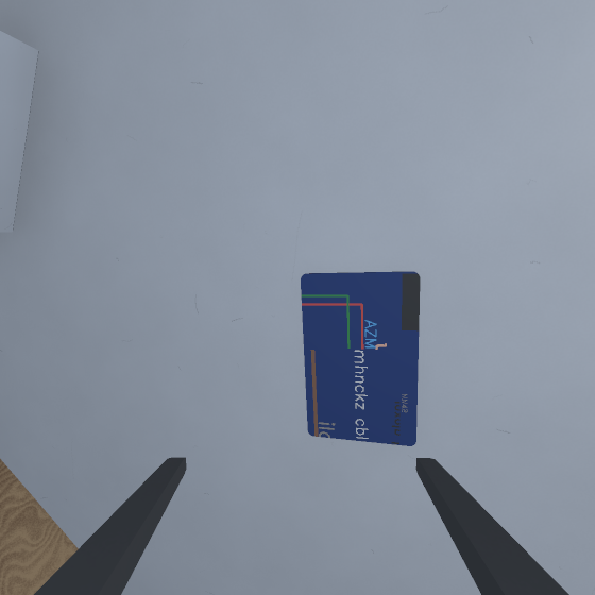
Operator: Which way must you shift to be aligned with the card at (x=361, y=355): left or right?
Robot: Right
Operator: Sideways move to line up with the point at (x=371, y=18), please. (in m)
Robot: Right by 0.028 m
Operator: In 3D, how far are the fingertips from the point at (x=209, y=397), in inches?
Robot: 4.0 in
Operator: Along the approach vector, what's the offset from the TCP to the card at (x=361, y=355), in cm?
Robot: 6.4 cm
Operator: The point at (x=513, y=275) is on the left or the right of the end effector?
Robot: Right
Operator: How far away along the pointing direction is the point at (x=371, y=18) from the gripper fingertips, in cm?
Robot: 5.1 cm
